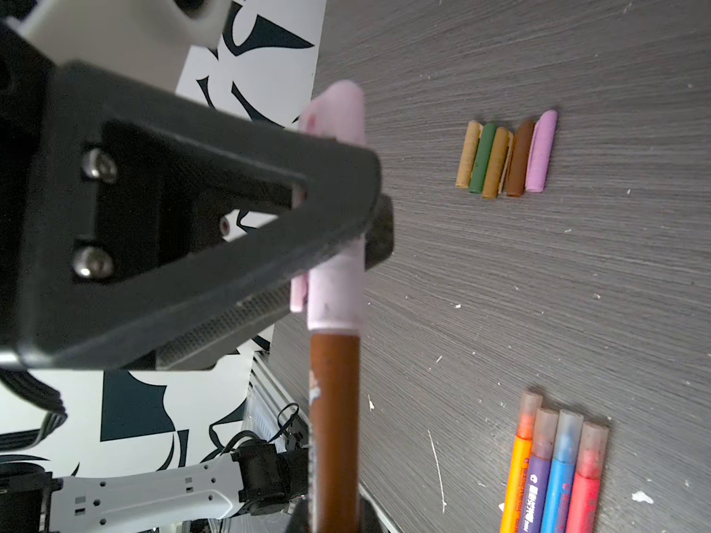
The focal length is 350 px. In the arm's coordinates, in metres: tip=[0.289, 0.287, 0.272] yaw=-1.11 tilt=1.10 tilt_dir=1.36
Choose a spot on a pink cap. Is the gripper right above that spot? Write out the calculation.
Pink cap: pixel (336, 295)
Where the gripper would land: (653, 422)
Gap right in the picture: about 0.018 m (as if seen from straight overhead; perspective puts the point's pixel left of the landing spot)
Gap up in the picture: about 0.052 m
Picture right, in the arm's axes = (cos(yaw), sin(yaw)) = (cos(-1.11), sin(-1.11)) = (0.445, -0.896)
Picture up, in the arm's axes = (-sin(yaw), cos(yaw)) = (0.896, 0.445)
Move = gap right * picture right + gap up * picture up = 0.018 * (0.445, -0.896) + 0.052 * (0.896, 0.445) = (0.055, 0.007) m
Target = tip + move = (0.289, 0.287) + (0.055, 0.007) = (0.344, 0.294) m
Length of the move = sqrt(0.055^2 + 0.007^2) = 0.055 m
Lined up (within 0.02 m)? 0.055 >= 0.02, so no
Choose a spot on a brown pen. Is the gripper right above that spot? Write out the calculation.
Brown pen: pixel (332, 433)
Where the gripper would land: (653, 422)
Gap right in the picture: about 0.016 m (as if seen from straight overhead; perspective puts the point's pixel left of the landing spot)
Gap up in the picture: about 0.024 m (as if seen from straight overhead; perspective puts the point's pixel below the landing spot)
Picture right, in the arm's axes = (cos(yaw), sin(yaw)) = (cos(-1.11), sin(-1.11)) = (0.445, -0.896)
Picture up, in the arm's axes = (-sin(yaw), cos(yaw)) = (0.896, 0.445)
Move = gap right * picture right + gap up * picture up = 0.016 * (0.445, -0.896) + 0.024 * (0.896, 0.445) = (0.029, -0.004) m
Target = tip + move = (0.289, 0.287) + (0.029, -0.004) = (0.318, 0.283) m
Length of the move = sqrt(0.029^2 + (-0.004)^2) = 0.029 m
Lined up (within 0.02 m)? 0.029 >= 0.02, so no
